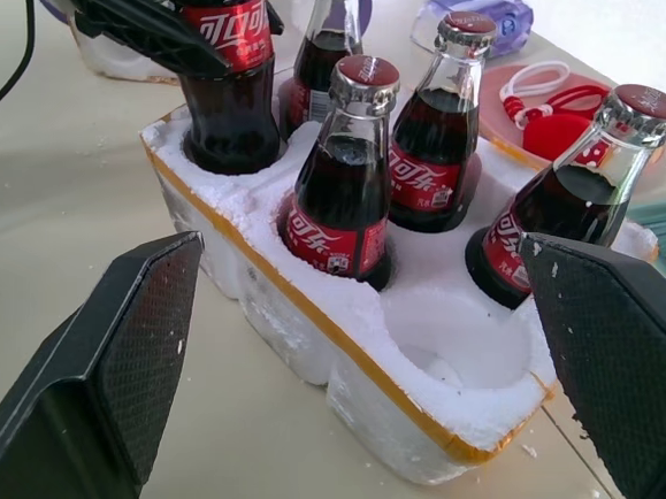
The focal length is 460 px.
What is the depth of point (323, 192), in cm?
21.4
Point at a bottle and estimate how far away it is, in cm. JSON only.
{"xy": [578, 199], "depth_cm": 21.2}
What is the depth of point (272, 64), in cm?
25.2
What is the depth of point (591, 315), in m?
0.08
